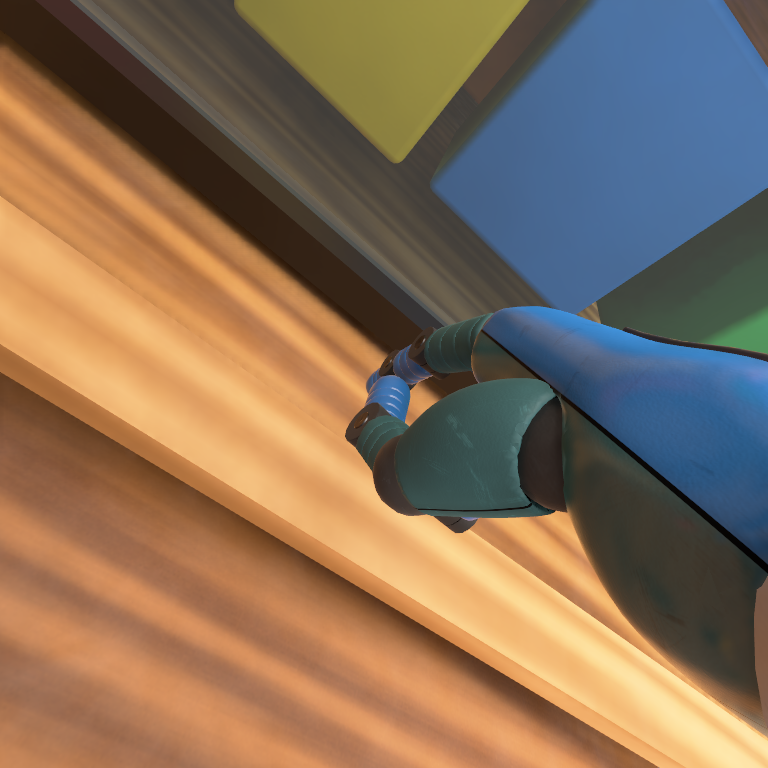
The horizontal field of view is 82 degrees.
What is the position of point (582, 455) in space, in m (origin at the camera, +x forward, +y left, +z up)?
(0.070, -0.031, -0.011)

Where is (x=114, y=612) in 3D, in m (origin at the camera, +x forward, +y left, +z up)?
(0.205, 0.125, -0.106)

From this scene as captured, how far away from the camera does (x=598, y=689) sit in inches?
11.22

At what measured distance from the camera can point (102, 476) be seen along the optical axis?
0.751ft

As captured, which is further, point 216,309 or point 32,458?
point 216,309

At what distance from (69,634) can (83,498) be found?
0.06m

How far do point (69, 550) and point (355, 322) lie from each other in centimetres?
22.3

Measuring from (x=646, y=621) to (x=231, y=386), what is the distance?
204 millimetres

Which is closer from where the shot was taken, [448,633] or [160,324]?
[160,324]

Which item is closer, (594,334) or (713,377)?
(713,377)

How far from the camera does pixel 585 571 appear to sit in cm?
36.9

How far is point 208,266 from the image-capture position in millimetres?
277

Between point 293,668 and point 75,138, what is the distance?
329 millimetres

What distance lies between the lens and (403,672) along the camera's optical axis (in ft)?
0.91

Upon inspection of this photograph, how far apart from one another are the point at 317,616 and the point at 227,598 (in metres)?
0.06

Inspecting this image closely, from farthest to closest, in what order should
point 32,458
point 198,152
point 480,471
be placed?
point 198,152, point 32,458, point 480,471

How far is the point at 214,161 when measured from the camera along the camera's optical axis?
10.84 inches

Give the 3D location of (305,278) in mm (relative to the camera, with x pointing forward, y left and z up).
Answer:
(331, 59, 79)

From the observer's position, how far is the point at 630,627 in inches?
14.53

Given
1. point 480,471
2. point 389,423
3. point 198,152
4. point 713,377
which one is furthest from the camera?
point 198,152

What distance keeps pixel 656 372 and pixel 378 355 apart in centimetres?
27.6

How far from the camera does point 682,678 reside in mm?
380

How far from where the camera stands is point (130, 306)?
214mm
